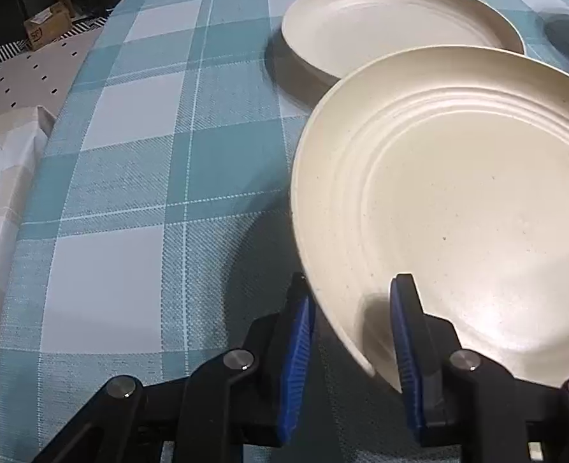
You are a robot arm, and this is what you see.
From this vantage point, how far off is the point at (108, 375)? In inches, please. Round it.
The depth is 8 in.
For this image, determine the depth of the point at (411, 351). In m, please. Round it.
Estimated at 0.08 m.
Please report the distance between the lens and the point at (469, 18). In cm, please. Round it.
Around 36 cm.
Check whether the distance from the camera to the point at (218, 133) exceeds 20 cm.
Yes.
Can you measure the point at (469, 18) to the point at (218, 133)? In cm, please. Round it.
The distance is about 31 cm.
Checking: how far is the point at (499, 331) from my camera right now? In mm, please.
Roughly 127 mm from the viewpoint.
